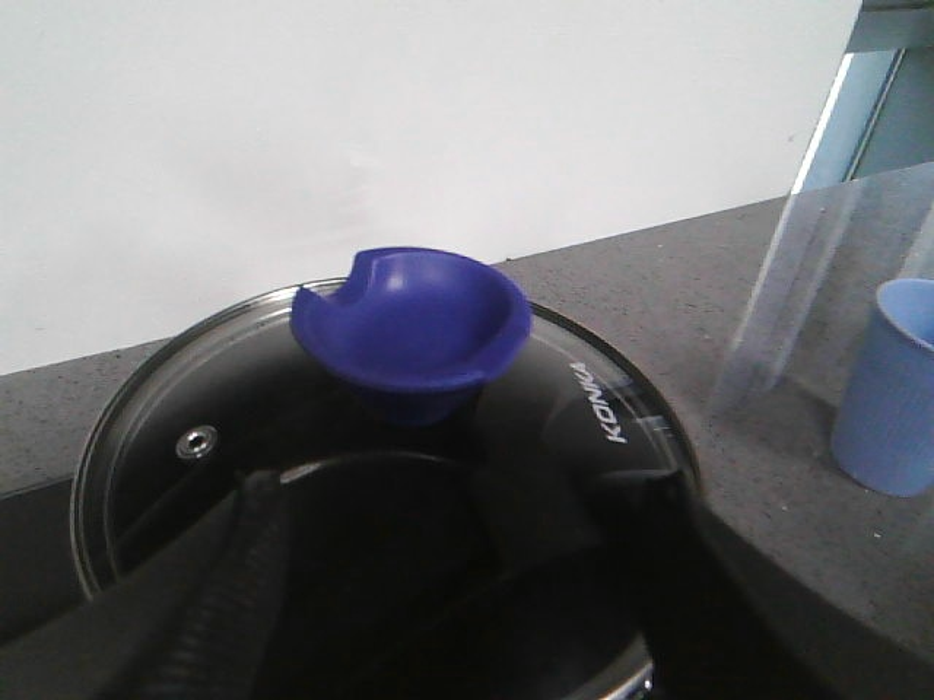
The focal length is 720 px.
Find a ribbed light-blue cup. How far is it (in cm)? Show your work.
Pixel: (883, 430)
Edge pixels: (882, 285), (882, 492)
Apparent size = 492 - 285 = 207 px
True size: about 11.6 cm
Depth = focal length * true size / apparent size = 720 * 11.6 / 207 = 40.3 cm
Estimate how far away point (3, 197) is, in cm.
35.2
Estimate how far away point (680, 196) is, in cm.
64.6
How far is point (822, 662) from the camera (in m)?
0.067
